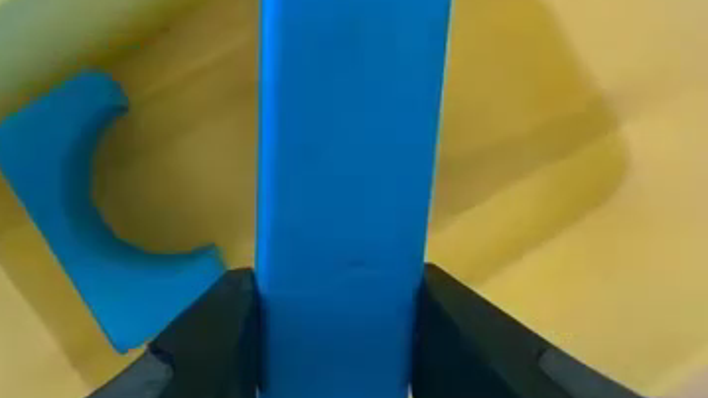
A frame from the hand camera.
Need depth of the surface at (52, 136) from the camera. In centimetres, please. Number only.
13.4
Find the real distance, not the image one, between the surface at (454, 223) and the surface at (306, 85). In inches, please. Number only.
4.1
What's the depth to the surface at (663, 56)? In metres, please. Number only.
0.191
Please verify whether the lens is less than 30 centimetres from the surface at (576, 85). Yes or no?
yes
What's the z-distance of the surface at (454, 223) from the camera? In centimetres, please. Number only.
18.5
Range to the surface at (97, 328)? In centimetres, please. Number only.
17.1
